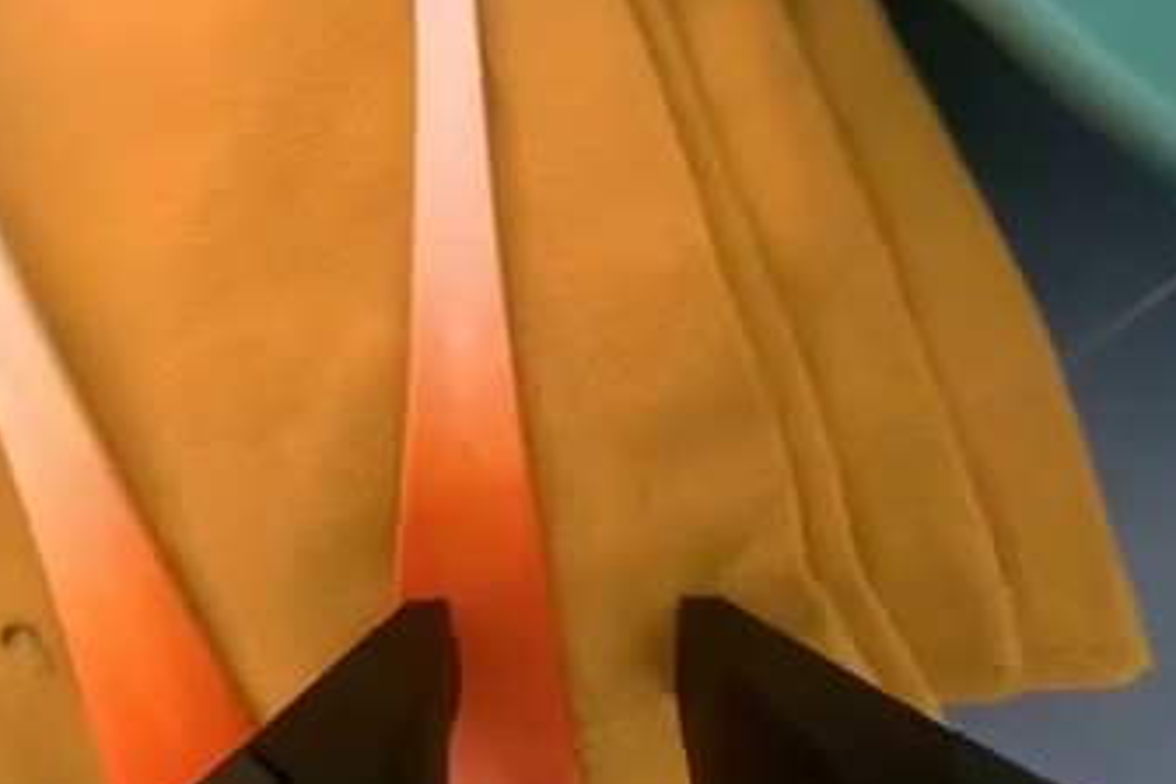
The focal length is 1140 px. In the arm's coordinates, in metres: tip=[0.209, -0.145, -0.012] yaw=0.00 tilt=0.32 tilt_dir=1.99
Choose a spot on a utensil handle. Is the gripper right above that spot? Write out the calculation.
Utensil handle: at (460, 428)
Where the gripper would land: (549, 624)
Gap right in the picture ~ -0.009 m
Gap up in the picture ~ 0.020 m
Picture right, in the arm's axes = (cos(yaw), sin(yaw)) = (cos(0.00), sin(0.00)) = (1.000, 0.000)
Picture up, in the arm's axes = (-sin(yaw), cos(yaw)) = (0.000, 1.000)
Move = gap right * picture right + gap up * picture up = -0.009 * (1.000, 0.000) + 0.020 * (0.000, 1.000) = (-0.009, 0.020) m
Target = tip + move = (0.209, -0.145) + (-0.009, 0.020) = (0.200, -0.125) m
Length of the move = sqrt((-0.009)**2 + 0.020**2) = 0.022 m
Lined up (within 0.02 m)? 0.022 >= 0.02, so no
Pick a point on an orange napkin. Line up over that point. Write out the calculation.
Orange napkin: at (190, 215)
Where the gripper would land: (549, 624)
Gap right in the picture ~ -0.039 m
Gap up in the picture ~ 0.042 m
Picture right, in the arm's axes = (cos(yaw), sin(yaw)) = (cos(0.00), sin(0.00)) = (1.000, 0.000)
Picture up, in the arm's axes = (-sin(yaw), cos(yaw)) = (0.000, 1.000)
Move = gap right * picture right + gap up * picture up = -0.039 * (1.000, 0.000) + 0.042 * (0.000, 1.000) = (-0.039, 0.042) m
Target = tip + move = (0.209, -0.145) + (-0.039, 0.042) = (0.170, -0.103) m
Length of the move = sqrt((-0.039)**2 + 0.042**2) = 0.057 m
Lined up before the move (within 0.02 m)? 0.057 >= 0.02, so no
